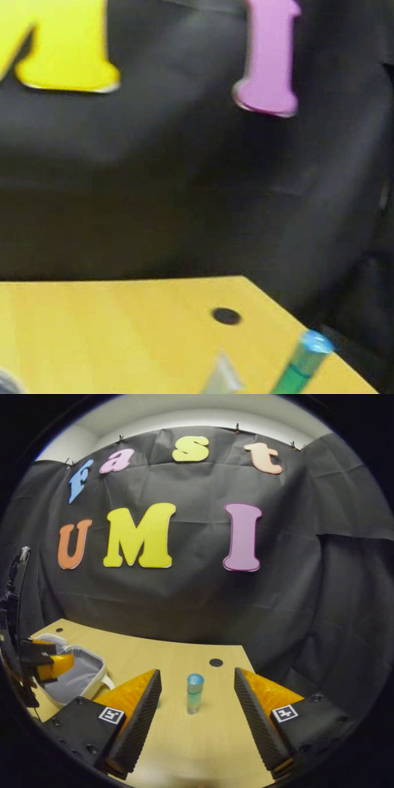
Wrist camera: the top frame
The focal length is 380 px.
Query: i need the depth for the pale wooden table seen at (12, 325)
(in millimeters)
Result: About 416 mm from the camera.
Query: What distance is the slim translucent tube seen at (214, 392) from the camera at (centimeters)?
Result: I'd estimate 29.6 cm.
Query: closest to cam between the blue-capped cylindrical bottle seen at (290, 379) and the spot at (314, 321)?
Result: The blue-capped cylindrical bottle seen at (290, 379) is the nearer one.
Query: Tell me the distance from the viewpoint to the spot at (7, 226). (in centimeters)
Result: The spot at (7, 226) sits about 49.7 cm away.
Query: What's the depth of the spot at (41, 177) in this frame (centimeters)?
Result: About 50.4 cm.
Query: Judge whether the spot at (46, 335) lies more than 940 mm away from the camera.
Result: No
